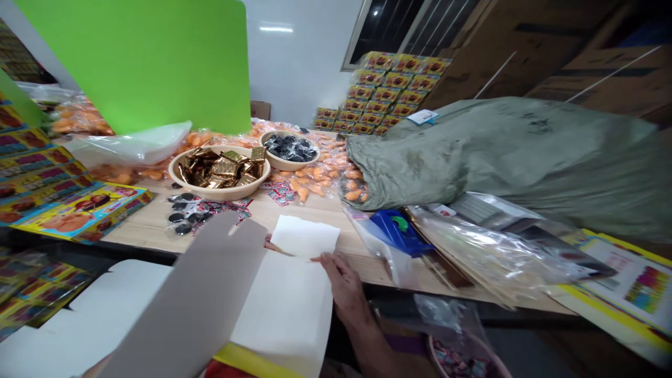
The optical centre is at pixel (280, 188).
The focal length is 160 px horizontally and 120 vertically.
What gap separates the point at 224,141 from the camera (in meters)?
0.660

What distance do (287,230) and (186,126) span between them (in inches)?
24.91

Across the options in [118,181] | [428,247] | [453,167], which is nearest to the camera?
[428,247]

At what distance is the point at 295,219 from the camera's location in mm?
338

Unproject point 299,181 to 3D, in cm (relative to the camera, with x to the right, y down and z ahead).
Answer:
(7.2, -3.6, 60.6)

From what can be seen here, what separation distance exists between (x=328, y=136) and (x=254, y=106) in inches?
47.24

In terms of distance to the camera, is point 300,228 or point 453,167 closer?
point 300,228

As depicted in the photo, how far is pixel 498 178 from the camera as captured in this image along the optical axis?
438 mm

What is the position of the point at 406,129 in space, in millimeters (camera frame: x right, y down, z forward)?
(612, -378, 789)

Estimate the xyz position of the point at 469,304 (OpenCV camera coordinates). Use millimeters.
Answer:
(614, 495, 528)

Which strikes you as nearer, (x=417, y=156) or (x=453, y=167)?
(x=453, y=167)

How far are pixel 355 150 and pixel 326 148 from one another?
0.164m

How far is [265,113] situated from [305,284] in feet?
6.839

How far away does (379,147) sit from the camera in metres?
0.763

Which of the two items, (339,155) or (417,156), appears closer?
(417,156)

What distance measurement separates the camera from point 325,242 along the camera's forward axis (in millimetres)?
324

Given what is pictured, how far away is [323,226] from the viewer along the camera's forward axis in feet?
1.076

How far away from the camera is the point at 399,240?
1.340 ft

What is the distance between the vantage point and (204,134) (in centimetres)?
65.3

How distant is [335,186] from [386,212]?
0.210 metres

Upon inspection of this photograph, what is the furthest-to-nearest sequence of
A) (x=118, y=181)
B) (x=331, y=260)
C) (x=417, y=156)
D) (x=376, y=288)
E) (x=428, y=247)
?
1. (x=376, y=288)
2. (x=417, y=156)
3. (x=118, y=181)
4. (x=428, y=247)
5. (x=331, y=260)

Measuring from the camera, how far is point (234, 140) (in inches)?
26.96

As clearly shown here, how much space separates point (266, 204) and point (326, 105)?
5.947 ft
